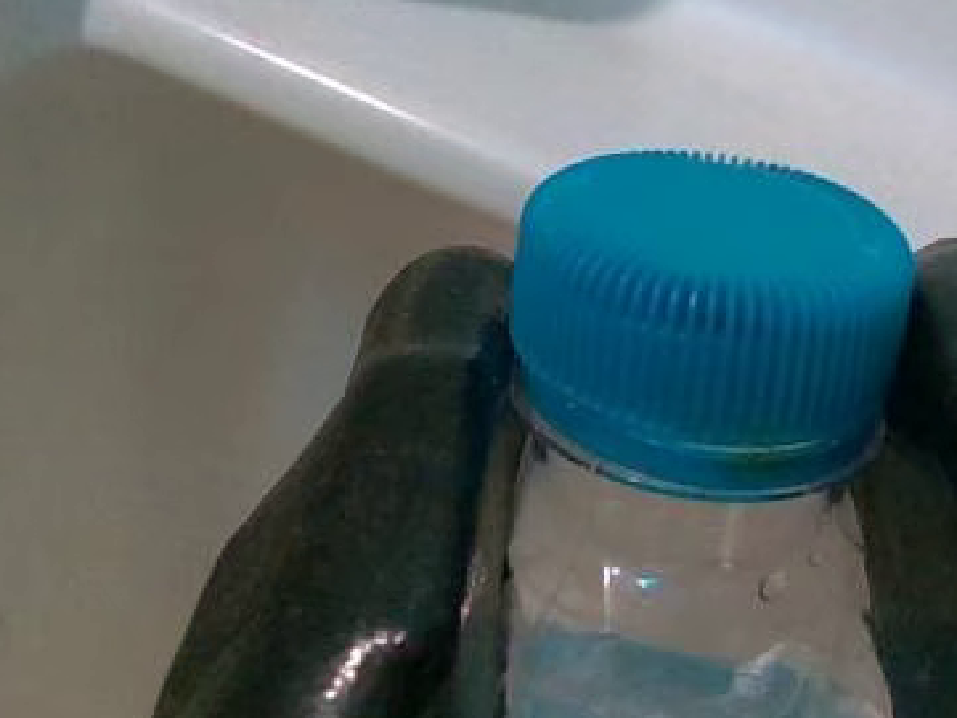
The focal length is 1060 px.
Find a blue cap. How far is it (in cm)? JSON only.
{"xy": [709, 316], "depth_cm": 6.9}
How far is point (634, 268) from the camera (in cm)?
7.1
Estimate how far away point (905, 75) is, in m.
0.173
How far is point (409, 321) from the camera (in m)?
0.082
